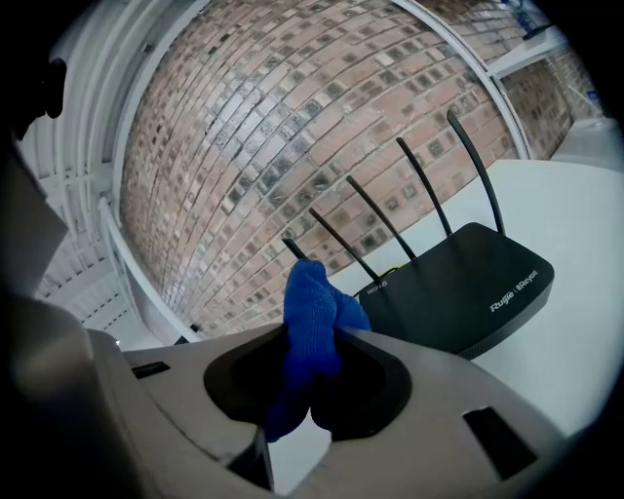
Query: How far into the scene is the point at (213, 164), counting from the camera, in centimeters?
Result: 46.7 cm
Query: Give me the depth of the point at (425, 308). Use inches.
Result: 6.1 in
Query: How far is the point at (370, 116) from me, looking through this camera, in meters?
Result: 0.315 m
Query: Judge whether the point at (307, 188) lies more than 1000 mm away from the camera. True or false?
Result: false
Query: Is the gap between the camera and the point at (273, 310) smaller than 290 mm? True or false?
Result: false
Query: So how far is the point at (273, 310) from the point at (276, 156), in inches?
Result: 27.0 in
